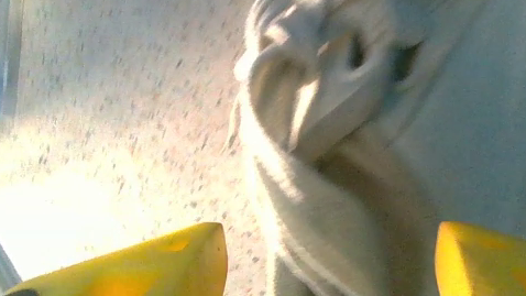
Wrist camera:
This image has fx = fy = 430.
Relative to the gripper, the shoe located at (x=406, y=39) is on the right.
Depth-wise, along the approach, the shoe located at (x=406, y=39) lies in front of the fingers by 36 mm.
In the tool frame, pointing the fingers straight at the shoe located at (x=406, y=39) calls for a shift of 19 mm right and 34 mm up.
